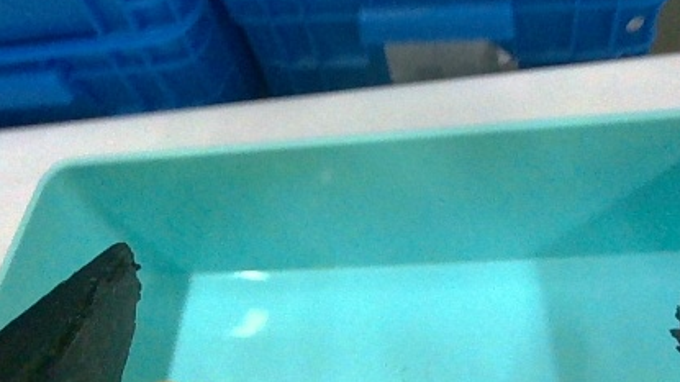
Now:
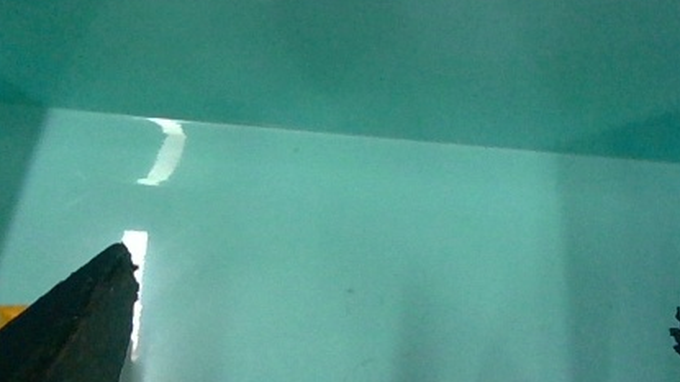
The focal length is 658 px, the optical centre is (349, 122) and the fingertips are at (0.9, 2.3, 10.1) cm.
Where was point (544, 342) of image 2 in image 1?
out of view
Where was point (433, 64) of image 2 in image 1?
[439, 210]
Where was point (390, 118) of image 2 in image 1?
[419, 251]
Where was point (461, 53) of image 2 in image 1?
[454, 199]
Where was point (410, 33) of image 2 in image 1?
[420, 192]
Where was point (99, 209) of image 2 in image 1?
[230, 336]
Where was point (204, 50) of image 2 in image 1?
[290, 222]
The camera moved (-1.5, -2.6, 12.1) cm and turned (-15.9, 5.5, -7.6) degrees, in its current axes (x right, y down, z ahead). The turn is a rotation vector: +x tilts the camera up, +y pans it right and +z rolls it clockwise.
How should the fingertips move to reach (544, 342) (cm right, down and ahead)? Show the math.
In image 1: out of view, so can't triangulate
Depth ≈ 20.6 cm
Right of the camera = (x − centre x) × depth / focal length = (544 − 349) × 20.6 / 658 = 6.1 cm
Down from the camera = (y − centre y) × depth / focal length = (342 − 122) × 20.6 / 658 = 6.9 cm
From the fingertips = (right, down, depth) − fingertips = (6.1, 6.9, 20.6) − (0.9, 2.3, 10.1) = (5.2, 4.6, 10.5) cm
Between the fingers? no
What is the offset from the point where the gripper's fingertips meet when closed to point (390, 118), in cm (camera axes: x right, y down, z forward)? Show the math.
In image 1: (419, 251)
Lens distortion: small
Corrected for the turn = (419, 251) rotated by (15.9, -5.5, 7.6) degrees = (349, 71)
Parallax in y = 71 − 118 = -47 px
Pixels from centre = 71 − 122 = -51 px
Depth = (focal length × move down − pixels from centre × move ahead) / parallax = (658 × (-2.6) − (-51) × 12.1) / (-47) = (-1710.8 − (-617.1)) / (-47) = -1093.7 / (-47) = 23.3 cm
Right of the camera = (x − centre x) × depth / focal length = (390 − 349) × 23.3 / 658 = 1.5 cm
Down from the camera = (y − centre y) × depth / focal length = (118 − 122) × 23.3 / 658 = -0.1 cm
From the fingertips = (right, down, depth) − fingertips = (1.5, -0.1, 23.3) − (0.9, 2.3, 10.1) = (0.6, -2.4, 13.2) cm
Between the fingers? no
